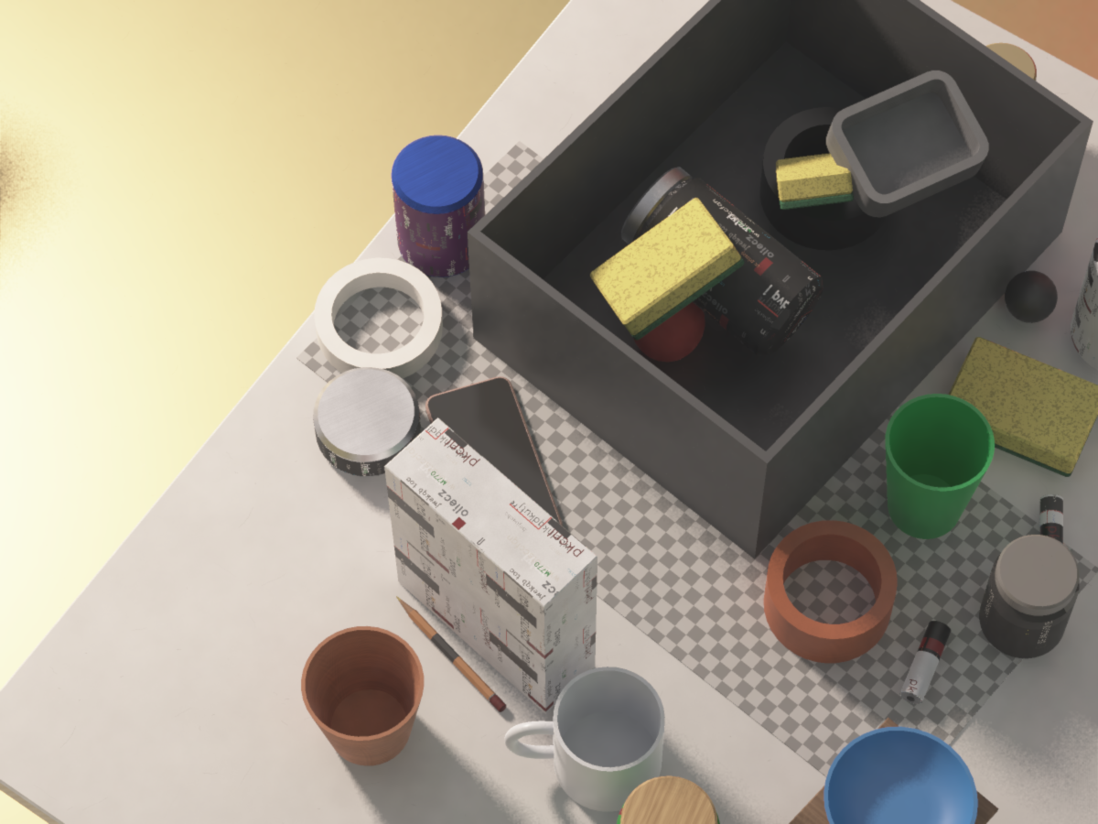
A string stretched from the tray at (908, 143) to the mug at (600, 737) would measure 0.54m.
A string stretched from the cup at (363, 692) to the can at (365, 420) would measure 0.22m.
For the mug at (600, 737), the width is 0.10m.
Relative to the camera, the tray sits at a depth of 2.43m.
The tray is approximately 0.11m in width.
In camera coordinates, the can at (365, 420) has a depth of 2.41m.
